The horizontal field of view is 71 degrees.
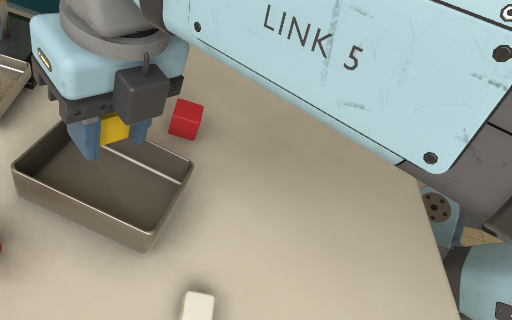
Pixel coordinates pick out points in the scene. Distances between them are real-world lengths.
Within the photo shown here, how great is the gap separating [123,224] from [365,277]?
0.289 m

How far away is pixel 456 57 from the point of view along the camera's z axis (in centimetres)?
9.6

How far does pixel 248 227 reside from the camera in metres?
0.417

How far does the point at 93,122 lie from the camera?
271 mm

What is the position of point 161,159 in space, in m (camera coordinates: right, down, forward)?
(-0.105, -0.001, 0.398)

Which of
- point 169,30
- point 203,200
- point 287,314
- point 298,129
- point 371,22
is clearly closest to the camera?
point 371,22

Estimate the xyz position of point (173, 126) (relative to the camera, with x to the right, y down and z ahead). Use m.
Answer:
(-0.104, -0.042, 0.449)

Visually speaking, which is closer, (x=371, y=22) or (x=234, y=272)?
(x=371, y=22)

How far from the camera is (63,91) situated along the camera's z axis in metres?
0.228

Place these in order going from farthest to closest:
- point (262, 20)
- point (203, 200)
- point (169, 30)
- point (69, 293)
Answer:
point (203, 200) → point (69, 293) → point (169, 30) → point (262, 20)

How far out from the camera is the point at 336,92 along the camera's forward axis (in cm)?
12.3

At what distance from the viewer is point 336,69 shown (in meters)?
0.119

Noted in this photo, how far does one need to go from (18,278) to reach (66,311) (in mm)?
50

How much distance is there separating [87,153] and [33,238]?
10.3 cm

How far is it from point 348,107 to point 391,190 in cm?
47.1

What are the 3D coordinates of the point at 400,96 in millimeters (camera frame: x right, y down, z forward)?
(44, -19, 110)

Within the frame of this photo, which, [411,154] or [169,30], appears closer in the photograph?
[411,154]

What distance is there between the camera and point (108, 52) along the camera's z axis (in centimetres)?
22.2

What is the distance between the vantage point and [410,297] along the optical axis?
44.0cm

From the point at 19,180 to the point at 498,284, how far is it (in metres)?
0.763

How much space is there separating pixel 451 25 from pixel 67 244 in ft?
1.145

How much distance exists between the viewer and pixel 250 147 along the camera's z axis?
0.500 meters

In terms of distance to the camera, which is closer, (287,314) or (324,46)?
(324,46)
